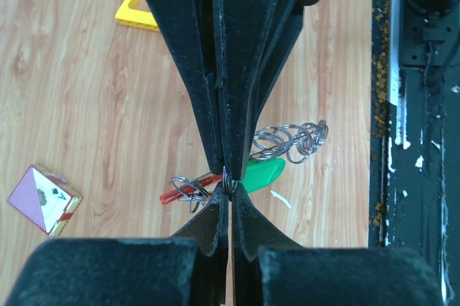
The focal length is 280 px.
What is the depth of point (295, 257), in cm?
3.3
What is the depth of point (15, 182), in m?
0.426
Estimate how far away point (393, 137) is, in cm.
35.8
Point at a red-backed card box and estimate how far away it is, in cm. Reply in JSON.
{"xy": [43, 197], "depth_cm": 39.2}
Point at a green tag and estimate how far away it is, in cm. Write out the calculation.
Location: (263, 171)
Endpoints: (262, 161), (264, 187)
Size in pixels = √((264 - 262)² + (187 - 161)²) = 26 px
True size ≈ 1.6 cm
Depth = focal length · true size / size in pixels = 280 · 1.6 / 26 = 17.2 cm
